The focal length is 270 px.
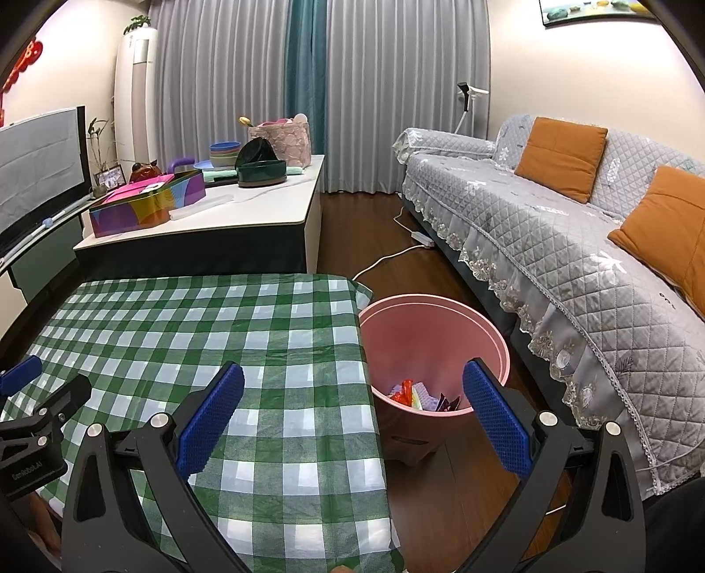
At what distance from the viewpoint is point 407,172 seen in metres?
1.58

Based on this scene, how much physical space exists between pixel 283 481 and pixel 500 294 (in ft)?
2.33

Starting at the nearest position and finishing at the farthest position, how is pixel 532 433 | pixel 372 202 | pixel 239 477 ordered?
pixel 532 433 < pixel 239 477 < pixel 372 202

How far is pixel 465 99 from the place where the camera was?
1629mm

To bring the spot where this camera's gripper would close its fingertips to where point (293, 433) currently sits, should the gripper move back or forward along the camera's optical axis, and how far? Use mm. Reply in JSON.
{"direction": "forward", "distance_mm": 99}

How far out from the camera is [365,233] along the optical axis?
1463mm

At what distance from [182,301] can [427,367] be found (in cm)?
48.7

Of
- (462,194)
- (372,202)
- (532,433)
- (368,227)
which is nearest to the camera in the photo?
(532,433)

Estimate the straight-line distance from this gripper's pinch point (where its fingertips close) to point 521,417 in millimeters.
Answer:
82

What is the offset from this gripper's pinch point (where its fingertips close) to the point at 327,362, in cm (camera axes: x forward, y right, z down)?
(17.6, -3.0, 4.7)

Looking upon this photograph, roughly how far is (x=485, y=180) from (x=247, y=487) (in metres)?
1.09

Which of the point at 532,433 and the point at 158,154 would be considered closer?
the point at 532,433

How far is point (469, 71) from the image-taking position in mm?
1598

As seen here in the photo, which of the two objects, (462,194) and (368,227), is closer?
(462,194)

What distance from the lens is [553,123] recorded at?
0.89 meters

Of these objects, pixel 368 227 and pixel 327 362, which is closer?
pixel 327 362

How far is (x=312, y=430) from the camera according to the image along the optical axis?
232 mm

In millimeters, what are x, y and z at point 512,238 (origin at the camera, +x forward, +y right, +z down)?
(622, 426, -137)

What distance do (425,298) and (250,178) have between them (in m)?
0.53

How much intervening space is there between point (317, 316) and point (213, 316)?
0.16m

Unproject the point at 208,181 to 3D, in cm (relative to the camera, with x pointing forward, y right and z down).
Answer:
(73.6, -46.4, -34.9)

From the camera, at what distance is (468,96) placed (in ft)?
5.20

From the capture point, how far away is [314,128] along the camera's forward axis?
6.073 ft

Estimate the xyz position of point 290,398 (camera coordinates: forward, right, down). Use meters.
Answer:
(0.262, -0.065, 0.114)

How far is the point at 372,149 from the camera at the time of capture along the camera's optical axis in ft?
6.61

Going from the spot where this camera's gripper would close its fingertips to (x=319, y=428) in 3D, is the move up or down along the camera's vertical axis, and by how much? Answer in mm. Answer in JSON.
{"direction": "down", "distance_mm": 96}

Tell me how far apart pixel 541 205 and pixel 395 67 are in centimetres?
184.4
